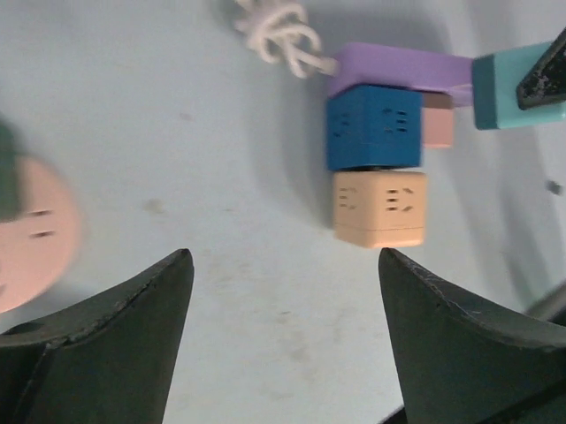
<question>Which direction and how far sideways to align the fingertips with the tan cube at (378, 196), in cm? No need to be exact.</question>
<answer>Roughly 7 centimeters right for the tan cube at (378, 196).</answer>
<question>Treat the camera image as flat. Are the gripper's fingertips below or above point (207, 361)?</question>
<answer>In the camera image, the gripper's fingertips are above point (207, 361).</answer>
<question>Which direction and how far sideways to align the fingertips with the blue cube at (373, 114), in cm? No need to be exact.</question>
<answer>Roughly 6 centimeters right for the blue cube at (373, 114).</answer>
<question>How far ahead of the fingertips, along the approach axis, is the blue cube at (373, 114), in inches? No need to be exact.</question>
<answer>Close to 6 inches.</answer>
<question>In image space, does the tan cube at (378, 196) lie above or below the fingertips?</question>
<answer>In the frame, the tan cube at (378, 196) is above the fingertips.</answer>
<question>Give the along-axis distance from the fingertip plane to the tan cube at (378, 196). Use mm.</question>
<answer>Something like 104 millimeters.</answer>
